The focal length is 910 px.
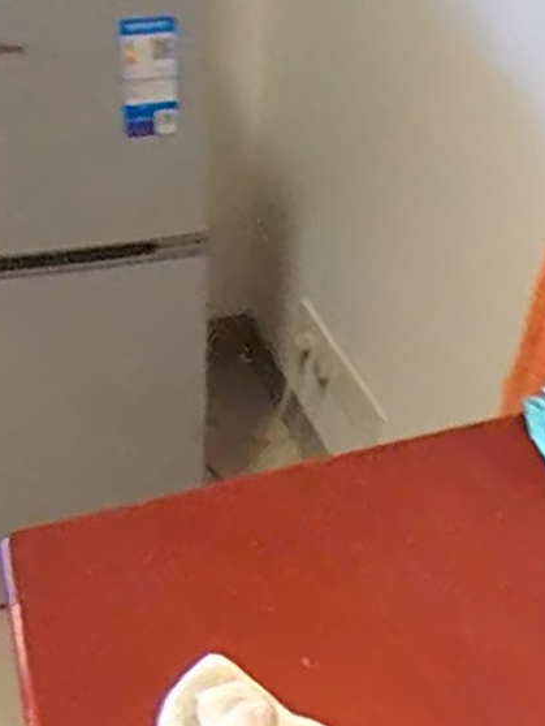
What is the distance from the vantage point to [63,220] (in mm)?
1722

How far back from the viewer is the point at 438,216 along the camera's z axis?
7.476 ft

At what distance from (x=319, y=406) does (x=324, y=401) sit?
0.059ft

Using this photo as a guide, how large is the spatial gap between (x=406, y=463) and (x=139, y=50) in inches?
22.15

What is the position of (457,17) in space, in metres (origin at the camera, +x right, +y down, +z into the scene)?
(0.425, -0.794, 2.039)

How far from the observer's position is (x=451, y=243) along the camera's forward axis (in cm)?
228.5

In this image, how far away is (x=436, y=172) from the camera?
221.6 cm

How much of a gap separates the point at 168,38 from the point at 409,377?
1.608 metres

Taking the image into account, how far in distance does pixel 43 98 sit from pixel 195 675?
1033 mm

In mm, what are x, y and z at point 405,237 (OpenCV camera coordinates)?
(338, -323, 2309)

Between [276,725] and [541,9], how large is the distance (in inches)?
73.48

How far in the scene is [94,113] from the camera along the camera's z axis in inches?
58.34

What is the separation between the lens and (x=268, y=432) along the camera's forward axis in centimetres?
176.6

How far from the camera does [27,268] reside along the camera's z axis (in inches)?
46.91

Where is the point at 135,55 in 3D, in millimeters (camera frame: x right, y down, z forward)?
(-160, -361, 1039)

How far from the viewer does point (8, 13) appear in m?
1.114

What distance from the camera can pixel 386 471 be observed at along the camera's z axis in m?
0.816

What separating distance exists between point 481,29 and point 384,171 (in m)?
0.397
